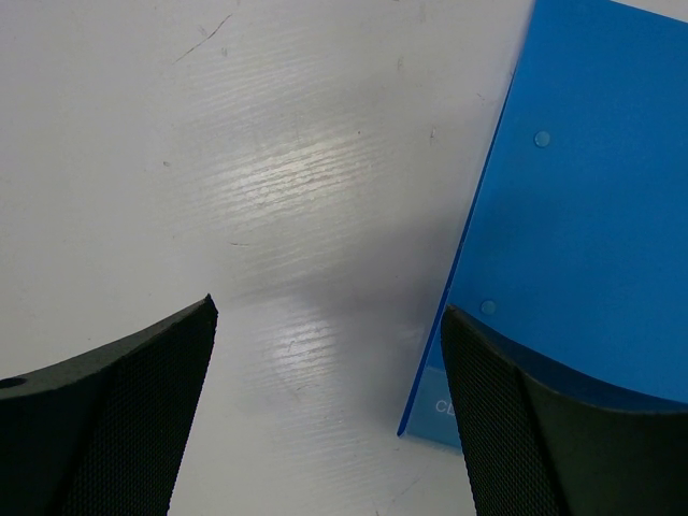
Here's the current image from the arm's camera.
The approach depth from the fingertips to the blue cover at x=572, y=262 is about 0.05 m.
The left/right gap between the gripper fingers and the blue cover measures 0.12 m right.
